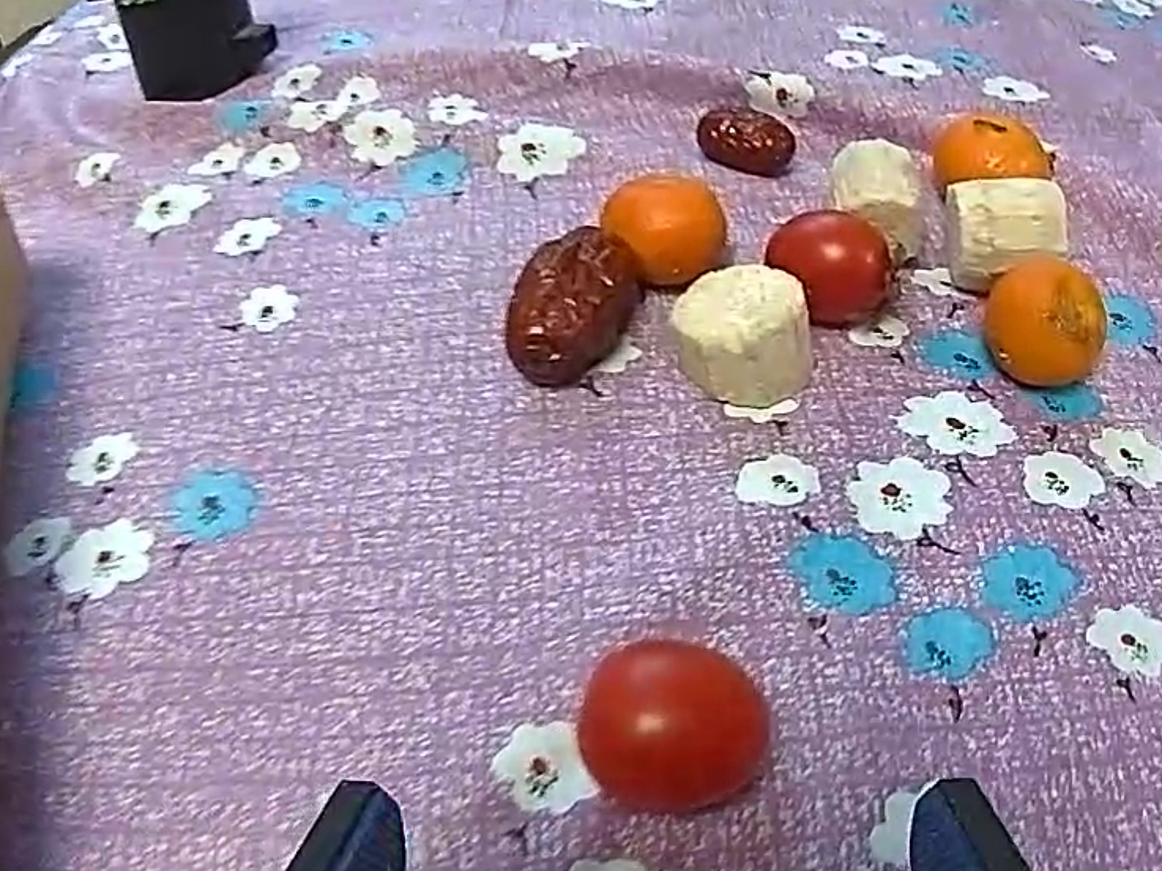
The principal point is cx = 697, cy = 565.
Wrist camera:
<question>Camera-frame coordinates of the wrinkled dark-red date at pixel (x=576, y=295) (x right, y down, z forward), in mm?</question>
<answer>[-19, -59, 224]</answer>
